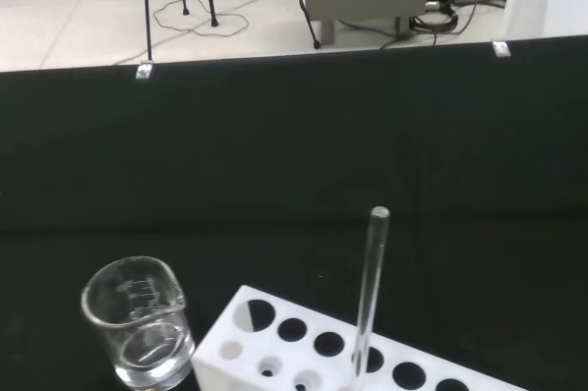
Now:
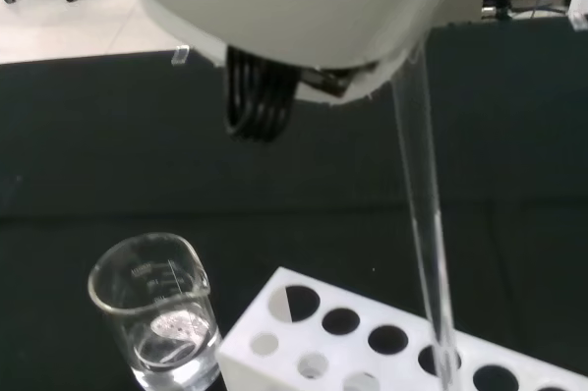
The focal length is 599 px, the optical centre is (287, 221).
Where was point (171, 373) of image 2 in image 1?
[150, 371]
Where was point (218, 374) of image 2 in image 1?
[190, 371]
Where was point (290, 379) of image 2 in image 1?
[251, 378]
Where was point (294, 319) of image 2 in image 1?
[255, 329]
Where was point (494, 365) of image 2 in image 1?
[408, 363]
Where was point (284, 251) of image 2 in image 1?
[244, 261]
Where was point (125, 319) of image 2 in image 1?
[111, 329]
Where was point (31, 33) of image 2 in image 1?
out of view
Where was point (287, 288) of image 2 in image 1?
[249, 302]
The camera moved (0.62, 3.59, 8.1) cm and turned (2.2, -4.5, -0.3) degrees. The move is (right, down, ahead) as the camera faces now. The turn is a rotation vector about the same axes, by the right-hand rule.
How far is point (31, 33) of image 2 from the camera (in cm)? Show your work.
Same point in image 1: out of view, so can't triangulate
Depth ~ 282.1 cm
